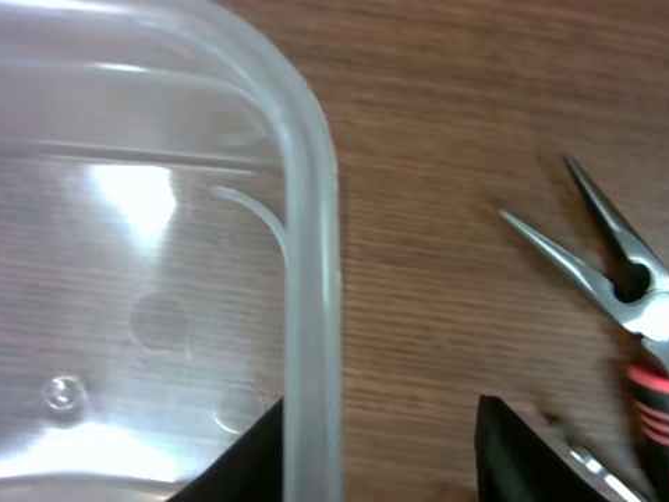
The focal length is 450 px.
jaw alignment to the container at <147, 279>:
left 8.1 cm / up 0.0 cm
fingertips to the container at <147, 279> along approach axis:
5.9 cm
